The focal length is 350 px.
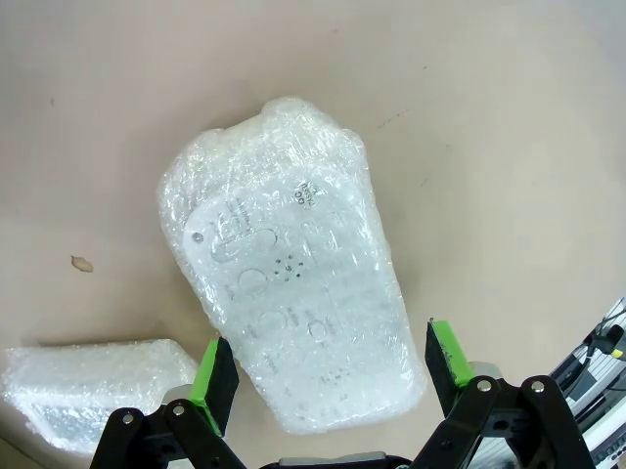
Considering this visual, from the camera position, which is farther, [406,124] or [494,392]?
[406,124]

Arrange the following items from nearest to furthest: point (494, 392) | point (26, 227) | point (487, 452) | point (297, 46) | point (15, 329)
point (494, 392) < point (297, 46) < point (26, 227) < point (15, 329) < point (487, 452)

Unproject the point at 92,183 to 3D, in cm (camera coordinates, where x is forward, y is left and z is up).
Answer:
(16.6, 12.0, 3.0)

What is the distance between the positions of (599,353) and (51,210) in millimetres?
743

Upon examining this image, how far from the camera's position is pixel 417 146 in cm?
16.9

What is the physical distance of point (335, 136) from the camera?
11.9 centimetres

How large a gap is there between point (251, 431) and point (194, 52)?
266 millimetres

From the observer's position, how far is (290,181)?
0.12 m

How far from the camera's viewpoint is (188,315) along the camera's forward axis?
0.662 ft

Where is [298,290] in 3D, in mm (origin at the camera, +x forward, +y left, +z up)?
(137, 5, -20)

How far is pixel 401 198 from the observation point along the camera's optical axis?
0.18m

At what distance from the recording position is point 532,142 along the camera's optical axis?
0.17 metres

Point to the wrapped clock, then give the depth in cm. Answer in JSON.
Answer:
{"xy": [293, 283], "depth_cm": 13.5}

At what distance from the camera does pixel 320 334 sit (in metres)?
0.15

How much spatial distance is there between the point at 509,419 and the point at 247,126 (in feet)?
0.44

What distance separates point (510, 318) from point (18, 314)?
366 mm

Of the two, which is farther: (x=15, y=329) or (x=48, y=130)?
(x=15, y=329)

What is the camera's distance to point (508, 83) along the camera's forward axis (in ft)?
0.51
